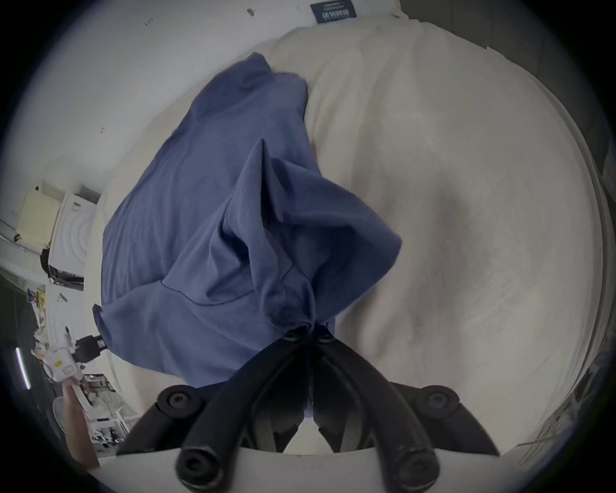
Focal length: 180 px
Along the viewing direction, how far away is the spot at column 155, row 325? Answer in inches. 7 inches
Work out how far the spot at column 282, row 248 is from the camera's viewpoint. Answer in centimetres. 12 centimetres
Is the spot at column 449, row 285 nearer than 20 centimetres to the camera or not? Yes
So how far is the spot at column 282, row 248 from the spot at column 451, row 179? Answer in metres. 0.13 metres
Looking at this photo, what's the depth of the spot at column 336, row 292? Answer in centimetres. 11 centimetres
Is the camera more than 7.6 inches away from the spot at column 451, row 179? No
